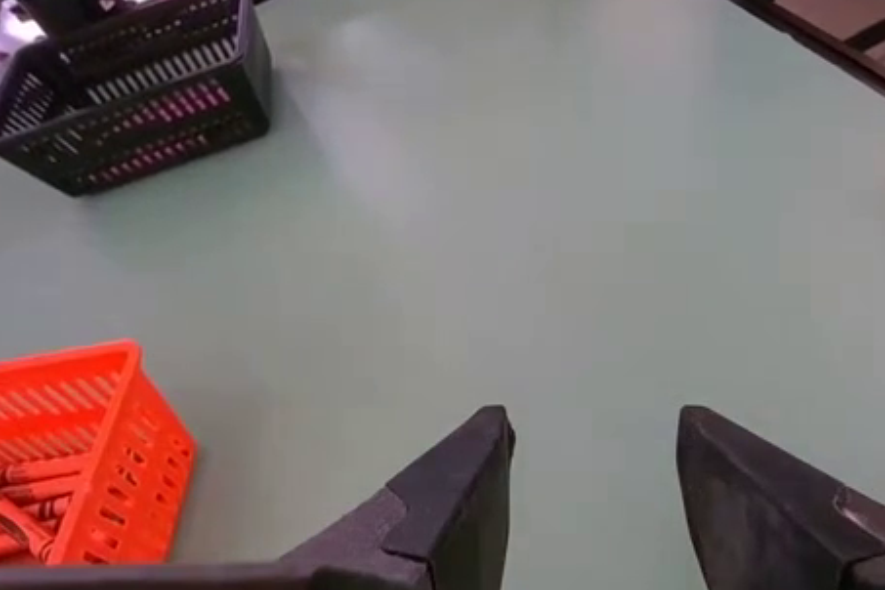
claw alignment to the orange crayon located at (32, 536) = Left by 0.192 meters; down by 0.093 meters
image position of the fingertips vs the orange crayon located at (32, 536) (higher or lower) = Higher
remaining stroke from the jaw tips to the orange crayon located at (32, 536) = 0.090 meters
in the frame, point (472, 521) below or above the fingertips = Below
